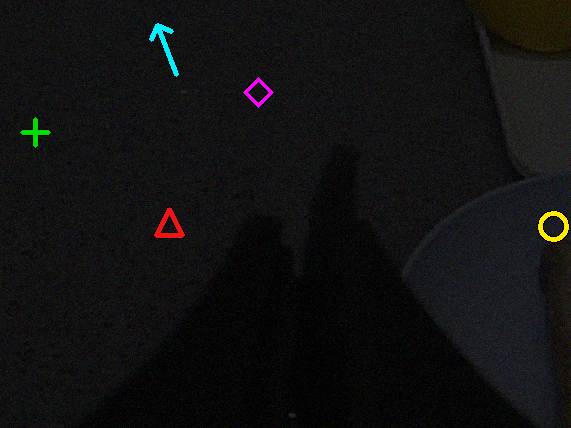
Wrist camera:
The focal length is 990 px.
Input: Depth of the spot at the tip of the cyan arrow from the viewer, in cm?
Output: 58.1 cm.
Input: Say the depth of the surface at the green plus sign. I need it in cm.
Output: 47.5 cm.
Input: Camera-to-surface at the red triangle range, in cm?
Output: 41.8 cm.
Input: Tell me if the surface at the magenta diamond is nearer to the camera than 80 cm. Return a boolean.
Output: True
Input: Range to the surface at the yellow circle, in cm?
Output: 39.2 cm.
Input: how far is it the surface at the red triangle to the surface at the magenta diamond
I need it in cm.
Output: 12.1 cm.
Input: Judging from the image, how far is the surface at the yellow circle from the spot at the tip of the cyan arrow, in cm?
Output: 28.6 cm.
